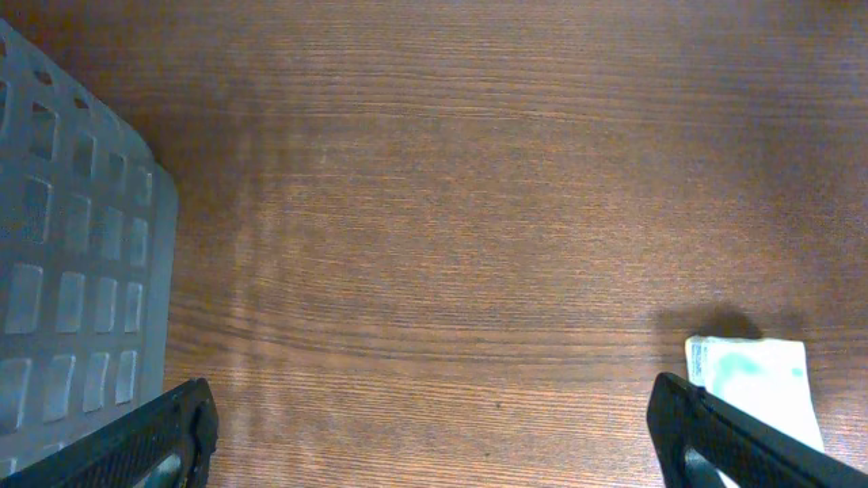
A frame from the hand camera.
Operator: How far should you strafe to line up with the grey basket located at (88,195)? Use inches. Count right as positive.
Robot: -6.8
Operator: Approach-axis distance from fingertips to the grey basket, please. Use inches.
Robot: 5.3
